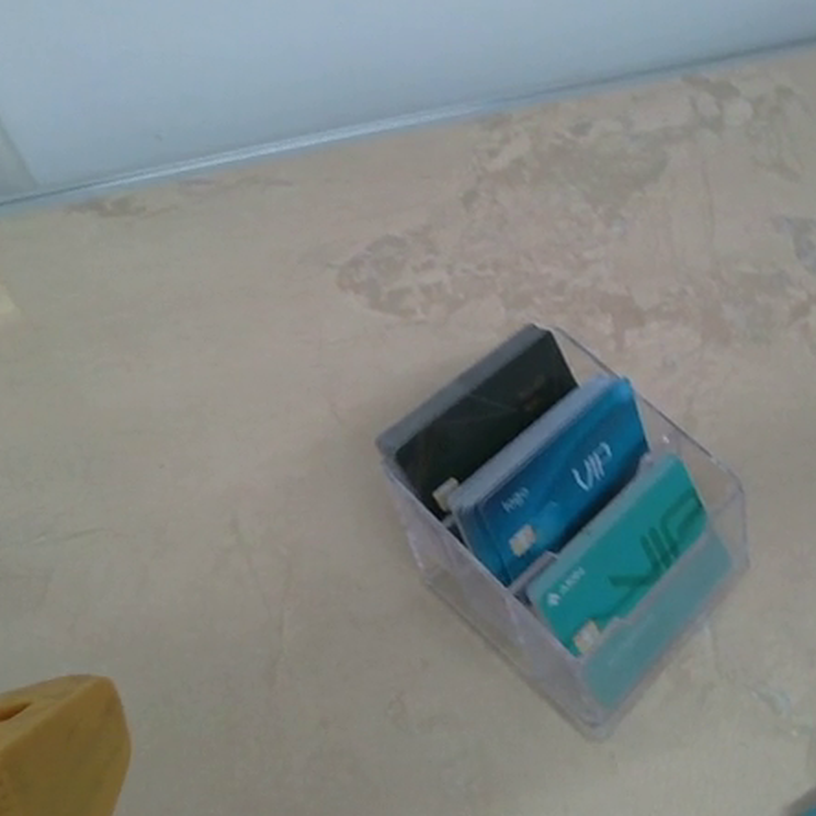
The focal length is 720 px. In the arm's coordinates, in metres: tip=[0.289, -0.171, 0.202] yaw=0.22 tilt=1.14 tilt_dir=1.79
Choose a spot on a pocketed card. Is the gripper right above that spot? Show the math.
Pocketed card: pixel (541, 487)
Spot straight below the gripper: below the picture
Error right in the picture ≈ 0.026 m
Error up in the picture ≈ 0.123 m
Picture right, in the arm's axes = (cos(yaw), sin(yaw)) = (cos(0.22), sin(0.22)) = (0.976, 0.218)
Picture up, in the arm's axes = (-sin(yaw), cos(yaw)) = (-0.218, 0.976)
Move = error right × picture right + error up × picture up = 0.026 × (0.976, 0.218) + 0.123 × (-0.218, 0.976) = (-0.001, 0.126) m
New position = tip + move = (0.289, -0.171) + (-0.001, 0.126) = (0.288, -0.045) m
Length of the move = √((-0.001)² + 0.126²) = 0.126 m
Lined up (within 0.02 m)? 0.126 ≥ 0.02, so no
